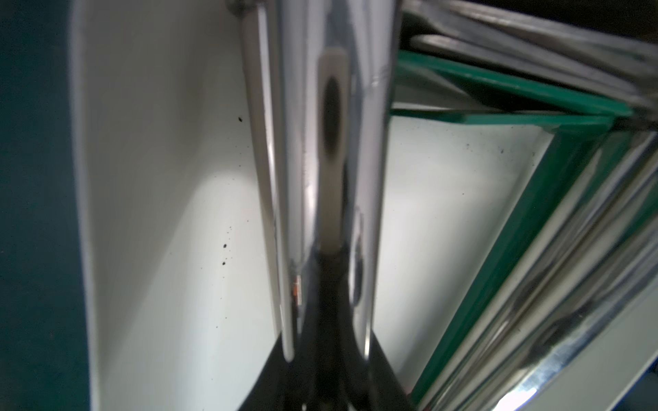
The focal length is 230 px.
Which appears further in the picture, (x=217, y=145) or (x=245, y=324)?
(x=245, y=324)

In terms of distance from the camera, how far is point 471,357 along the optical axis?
0.15m

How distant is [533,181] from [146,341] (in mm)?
265

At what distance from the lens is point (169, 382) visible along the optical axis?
16.0cm

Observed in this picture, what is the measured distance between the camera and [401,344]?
0.19 meters

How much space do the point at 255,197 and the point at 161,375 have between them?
14.1 centimetres

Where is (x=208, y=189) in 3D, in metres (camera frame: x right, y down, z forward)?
(-0.062, -0.006, 0.122)

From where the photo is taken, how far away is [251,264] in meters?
0.14

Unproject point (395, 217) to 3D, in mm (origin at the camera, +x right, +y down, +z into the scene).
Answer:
(44, 10, 146)

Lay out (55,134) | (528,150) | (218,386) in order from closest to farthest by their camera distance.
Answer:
(55,134) < (528,150) < (218,386)

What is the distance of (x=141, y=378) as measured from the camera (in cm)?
15.8

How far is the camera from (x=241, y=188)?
0.408ft

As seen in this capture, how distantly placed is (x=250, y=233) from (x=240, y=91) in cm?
7.1

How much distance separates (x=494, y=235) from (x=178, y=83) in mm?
211

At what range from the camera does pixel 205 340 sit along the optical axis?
15.3 centimetres

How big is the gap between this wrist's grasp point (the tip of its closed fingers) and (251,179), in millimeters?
78

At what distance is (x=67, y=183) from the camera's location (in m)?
0.12

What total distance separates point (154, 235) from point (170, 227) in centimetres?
1.1

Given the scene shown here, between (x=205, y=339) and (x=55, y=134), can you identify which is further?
(x=205, y=339)

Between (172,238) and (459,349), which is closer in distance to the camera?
(172,238)

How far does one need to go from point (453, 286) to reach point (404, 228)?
68 millimetres

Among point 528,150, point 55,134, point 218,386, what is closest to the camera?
point 55,134

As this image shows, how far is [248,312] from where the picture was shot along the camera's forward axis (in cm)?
15.3

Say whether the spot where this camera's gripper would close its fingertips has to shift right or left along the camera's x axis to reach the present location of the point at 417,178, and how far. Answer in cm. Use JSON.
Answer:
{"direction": "right", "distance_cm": 5.5}

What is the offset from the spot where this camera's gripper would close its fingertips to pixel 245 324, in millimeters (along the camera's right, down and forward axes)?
(-54, 28, 60)

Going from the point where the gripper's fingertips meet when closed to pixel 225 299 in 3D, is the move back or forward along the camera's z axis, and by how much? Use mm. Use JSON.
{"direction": "forward", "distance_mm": 51}

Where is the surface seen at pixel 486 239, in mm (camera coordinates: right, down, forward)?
(115, 26, 164)
